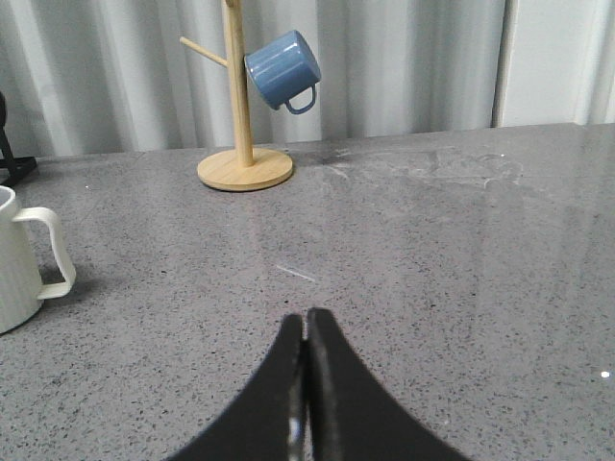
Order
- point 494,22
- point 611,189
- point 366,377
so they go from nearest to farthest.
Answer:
point 366,377, point 611,189, point 494,22

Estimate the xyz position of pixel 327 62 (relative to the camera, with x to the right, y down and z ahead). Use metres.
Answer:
(0.035, -0.240, 0.727)

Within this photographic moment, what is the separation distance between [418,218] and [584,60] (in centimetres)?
43.0

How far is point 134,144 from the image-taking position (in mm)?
772

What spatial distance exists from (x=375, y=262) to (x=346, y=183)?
0.185 m

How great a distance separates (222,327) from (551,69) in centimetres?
63.4

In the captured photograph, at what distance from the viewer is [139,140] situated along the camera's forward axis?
76.5cm

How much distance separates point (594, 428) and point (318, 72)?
44.8 centimetres

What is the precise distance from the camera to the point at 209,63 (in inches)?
27.98

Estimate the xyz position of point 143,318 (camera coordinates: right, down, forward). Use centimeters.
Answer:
(-12.6, 7.7, 37.2)

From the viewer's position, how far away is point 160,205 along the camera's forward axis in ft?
1.857

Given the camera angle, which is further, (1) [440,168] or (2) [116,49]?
(2) [116,49]

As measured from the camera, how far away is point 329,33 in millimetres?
710

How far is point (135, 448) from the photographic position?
26.8 cm

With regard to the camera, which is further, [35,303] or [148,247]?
[148,247]

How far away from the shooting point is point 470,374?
0.302 meters

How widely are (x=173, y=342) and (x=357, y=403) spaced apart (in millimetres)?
296

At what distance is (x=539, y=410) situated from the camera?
274 millimetres

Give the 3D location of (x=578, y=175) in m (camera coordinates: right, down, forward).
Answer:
(0.326, -0.053, 0.569)

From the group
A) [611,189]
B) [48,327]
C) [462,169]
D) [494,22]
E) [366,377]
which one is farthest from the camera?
[494,22]

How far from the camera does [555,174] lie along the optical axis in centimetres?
57.3

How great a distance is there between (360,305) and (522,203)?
0.822 ft

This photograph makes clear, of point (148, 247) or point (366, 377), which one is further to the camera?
point (148, 247)
